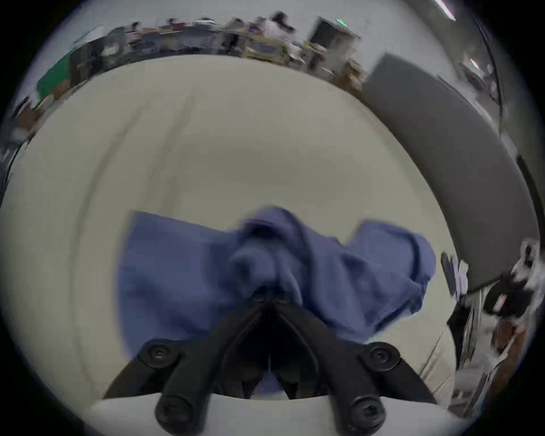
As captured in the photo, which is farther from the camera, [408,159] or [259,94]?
[408,159]

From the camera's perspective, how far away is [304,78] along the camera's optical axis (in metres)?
0.556

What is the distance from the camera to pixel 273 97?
31.7cm

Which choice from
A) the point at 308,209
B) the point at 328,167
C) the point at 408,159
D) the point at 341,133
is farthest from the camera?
the point at 408,159

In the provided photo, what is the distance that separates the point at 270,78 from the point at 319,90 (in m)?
0.211

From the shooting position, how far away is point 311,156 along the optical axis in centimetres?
24.1

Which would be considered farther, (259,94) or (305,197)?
(259,94)

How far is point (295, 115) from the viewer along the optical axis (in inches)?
11.67

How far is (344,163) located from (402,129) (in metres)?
0.805

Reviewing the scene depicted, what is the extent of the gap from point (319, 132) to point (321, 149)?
0.061 m

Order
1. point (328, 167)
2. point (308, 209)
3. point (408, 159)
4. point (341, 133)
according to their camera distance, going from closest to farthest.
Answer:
point (308, 209)
point (328, 167)
point (341, 133)
point (408, 159)

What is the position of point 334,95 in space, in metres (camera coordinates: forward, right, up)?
(0.536, 0.271, 0.540)

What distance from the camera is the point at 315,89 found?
0.480 meters

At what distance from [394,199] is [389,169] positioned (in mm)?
120

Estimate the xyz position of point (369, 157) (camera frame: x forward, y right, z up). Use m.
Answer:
(0.320, 0.228, 0.145)

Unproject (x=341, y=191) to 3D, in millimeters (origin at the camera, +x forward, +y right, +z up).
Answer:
(224, 102, 41)

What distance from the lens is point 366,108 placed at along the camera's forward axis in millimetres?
643

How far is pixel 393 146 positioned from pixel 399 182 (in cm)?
28.0

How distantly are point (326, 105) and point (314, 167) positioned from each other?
34.2 cm

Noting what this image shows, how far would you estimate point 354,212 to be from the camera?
0.704ft

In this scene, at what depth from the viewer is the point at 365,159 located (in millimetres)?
306

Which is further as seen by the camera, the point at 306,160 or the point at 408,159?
the point at 408,159

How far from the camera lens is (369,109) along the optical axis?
67.9cm
